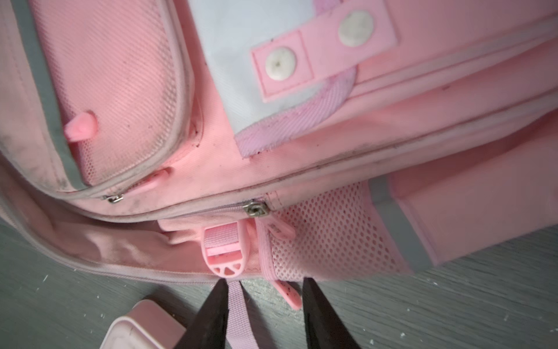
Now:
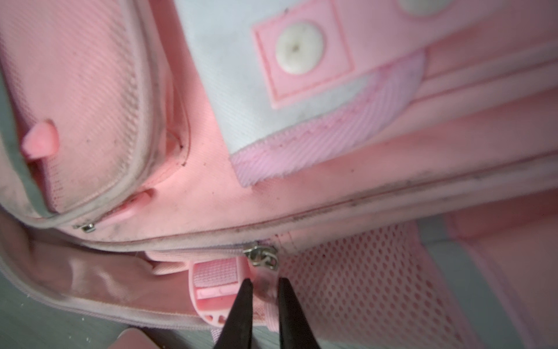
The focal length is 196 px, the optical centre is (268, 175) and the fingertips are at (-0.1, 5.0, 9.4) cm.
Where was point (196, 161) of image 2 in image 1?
[207, 143]
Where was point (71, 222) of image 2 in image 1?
[104, 192]
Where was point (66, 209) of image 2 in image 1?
[100, 181]
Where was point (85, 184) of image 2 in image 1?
[122, 159]
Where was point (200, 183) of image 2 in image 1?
[211, 159]
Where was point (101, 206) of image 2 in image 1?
[137, 174]
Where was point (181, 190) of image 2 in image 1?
[195, 165]
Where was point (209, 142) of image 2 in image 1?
[218, 128]
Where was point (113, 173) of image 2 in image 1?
[151, 147]
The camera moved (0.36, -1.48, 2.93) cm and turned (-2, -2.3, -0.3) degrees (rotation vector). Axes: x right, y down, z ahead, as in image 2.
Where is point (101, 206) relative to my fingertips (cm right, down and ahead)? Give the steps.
In image 1: (137, 174)
Lens distortion: small
With the camera's turn undone = (137, 174) rotated by (2, 2.3, 0.3) degrees = (148, 167)
Disparity in x = 148 - 101 = 47 px
Pixels from centre = 148 - 268 = -120 px
Depth = (focal length * move right - pixels from centre * move ahead) / disparity = (196 * 0.36 - (-120) * 2.93) / 47 = (70.56 - (-351.6)) / 47 = 422.16 / 47 = 9.0 cm
Right of the camera = (x - centre x) * depth / focal length = (101 - 268) * 9.0 / 196 = -7.7 cm
Down from the camera = (y - centre y) * depth / focal length = (206 - 175) * 9.0 / 196 = 1.4 cm
From the fingertips = (right, down, depth) - fingertips = (-7.7, 1.4, 9.0) - (-0.1, 5.0, 9.4) = (-7.6, -3.6, -0.4) cm
Is that point where the fingertips would close? no
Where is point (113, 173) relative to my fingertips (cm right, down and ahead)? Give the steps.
In image 1: (151, 147)
Lens distortion: small
With the camera's turn undone = (151, 147) rotated by (2, 2.3, 0.3) degrees = (161, 140)
Disparity in x = 161 - 113 = 48 px
Pixels from centre = 161 - 268 = -107 px
Depth = (focal length * move right - pixels from centre * move ahead) / disparity = (196 * 0.36 - (-107) * 2.93) / 48 = (70.56 - (-313.51)) / 48 = 384.07 / 48 = 8.0 cm
Right of the camera = (x - centre x) * depth / focal length = (113 - 268) * 8.0 / 196 = -6.3 cm
Down from the camera = (y - centre y) * depth / focal length = (173 - 175) * 8.0 / 196 = -0.1 cm
From the fingertips = (right, down, depth) - fingertips = (-6.3, -0.1, 8.0) - (-0.1, 5.0, 9.4) = (-6.2, -5.1, -1.4) cm
Is that point where the fingertips would close? no
